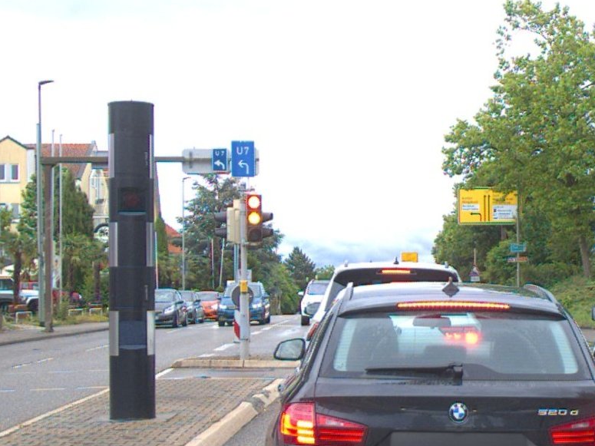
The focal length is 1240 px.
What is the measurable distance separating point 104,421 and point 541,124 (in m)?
44.1

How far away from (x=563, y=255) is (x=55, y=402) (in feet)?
151

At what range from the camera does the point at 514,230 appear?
214 ft

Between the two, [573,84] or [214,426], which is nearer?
[214,426]

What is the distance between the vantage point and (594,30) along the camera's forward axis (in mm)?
56200

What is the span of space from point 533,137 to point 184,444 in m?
47.5

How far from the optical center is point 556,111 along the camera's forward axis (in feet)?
173

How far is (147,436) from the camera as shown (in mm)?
11069

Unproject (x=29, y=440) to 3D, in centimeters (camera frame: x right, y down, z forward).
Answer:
(-229, 179, 1091)

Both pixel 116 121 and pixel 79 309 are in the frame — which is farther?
pixel 79 309

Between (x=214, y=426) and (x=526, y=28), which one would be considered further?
(x=526, y=28)

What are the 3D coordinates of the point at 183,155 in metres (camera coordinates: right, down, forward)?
(-3.79, -2.15, 42.37)

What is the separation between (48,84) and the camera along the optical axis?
47.5m

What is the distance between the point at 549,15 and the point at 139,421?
1794 inches

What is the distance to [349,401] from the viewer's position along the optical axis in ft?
17.7

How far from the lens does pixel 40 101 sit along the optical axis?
155 feet

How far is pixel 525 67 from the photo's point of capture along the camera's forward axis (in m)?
56.2

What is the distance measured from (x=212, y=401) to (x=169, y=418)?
1.99 meters

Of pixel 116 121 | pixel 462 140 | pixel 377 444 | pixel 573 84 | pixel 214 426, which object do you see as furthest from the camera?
pixel 462 140

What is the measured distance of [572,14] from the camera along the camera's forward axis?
182ft

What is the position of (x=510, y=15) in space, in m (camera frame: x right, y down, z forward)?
(9.52, -8.86, 55.28)

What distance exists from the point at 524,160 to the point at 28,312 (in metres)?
23.3

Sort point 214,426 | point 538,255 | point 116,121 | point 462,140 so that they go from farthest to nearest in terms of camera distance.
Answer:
point 538,255 → point 462,140 → point 116,121 → point 214,426
